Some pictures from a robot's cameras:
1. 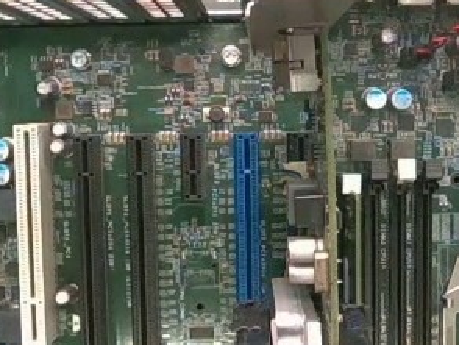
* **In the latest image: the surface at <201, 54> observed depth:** 24 centimeters
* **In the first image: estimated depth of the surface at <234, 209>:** 24 centimeters
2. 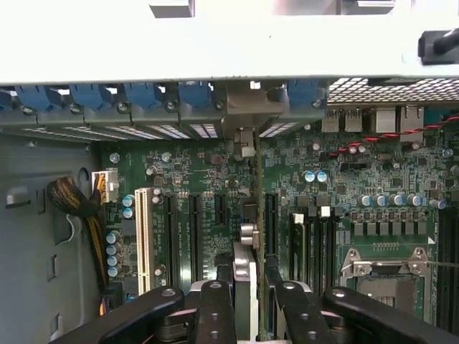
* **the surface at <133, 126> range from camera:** 13 centimeters
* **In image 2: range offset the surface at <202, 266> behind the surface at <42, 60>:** 16 centimeters
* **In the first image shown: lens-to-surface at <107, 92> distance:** 24 centimeters
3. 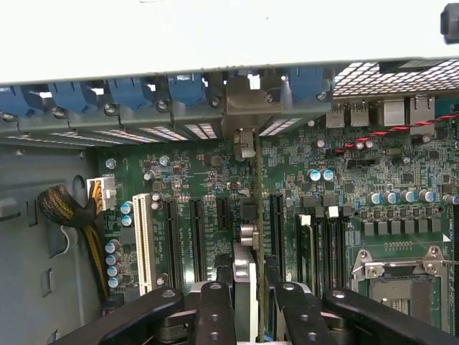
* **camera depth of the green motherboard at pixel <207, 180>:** 22 centimeters
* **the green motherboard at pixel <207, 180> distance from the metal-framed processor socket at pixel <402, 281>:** 17 centimeters
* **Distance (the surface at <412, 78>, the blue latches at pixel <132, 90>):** 14 centimeters
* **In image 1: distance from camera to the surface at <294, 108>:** 24 centimeters
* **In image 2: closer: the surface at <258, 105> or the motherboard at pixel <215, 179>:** the surface at <258, 105>
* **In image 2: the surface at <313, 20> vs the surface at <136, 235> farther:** the surface at <136, 235>
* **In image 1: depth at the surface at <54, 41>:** 24 centimeters
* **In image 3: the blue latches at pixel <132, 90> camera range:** 10 centimeters
